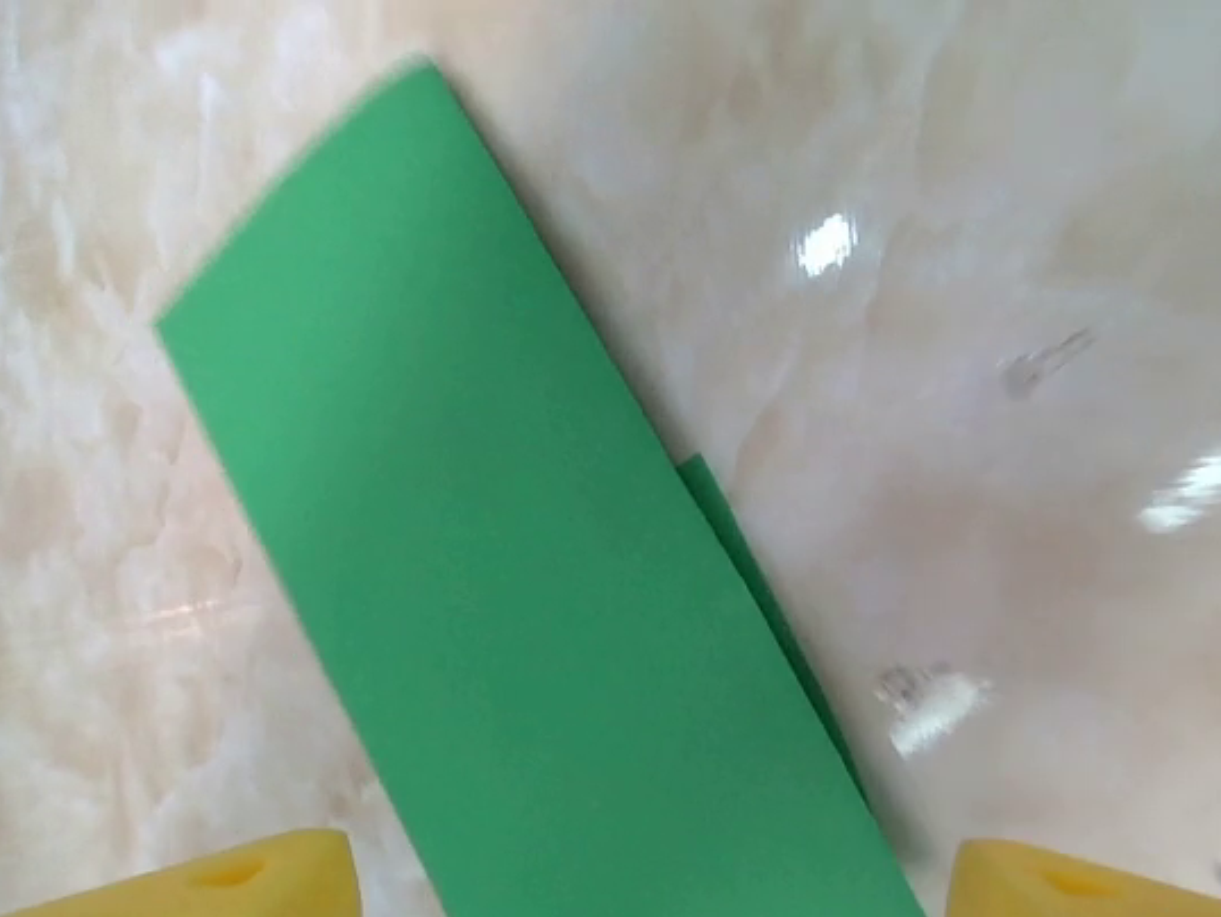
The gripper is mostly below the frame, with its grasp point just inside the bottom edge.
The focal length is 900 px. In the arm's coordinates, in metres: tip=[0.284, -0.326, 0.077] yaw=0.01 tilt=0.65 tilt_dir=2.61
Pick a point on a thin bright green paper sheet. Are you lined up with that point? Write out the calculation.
Thin bright green paper sheet: pixel (647, 840)
Spot straight below the gripper: (879, 706)
Error right in the picture ~ -0.042 m
Error up in the picture ~ -0.033 m
Picture right, in the arm's axes = (cos(yaw), sin(yaw)) = (cos(0.01), sin(0.01)) = (1.000, 0.010)
Picture up, in the arm's axes = (-sin(yaw), cos(yaw)) = (-0.010, 1.000)
Move = error right * picture right + error up * picture up = -0.042 * (1.000, 0.010) + (-0.033) * (-0.010, 1.000) = (-0.042, -0.033) m
Goal = tip + move = (0.284, -0.326) + (-0.042, -0.033) = (0.242, -0.359) m
Distance to move = sqrt((-0.042)**2 + (-0.033)**2) = 0.053 m
Lined up (within 0.02 m)? 0.053 >= 0.02, so no
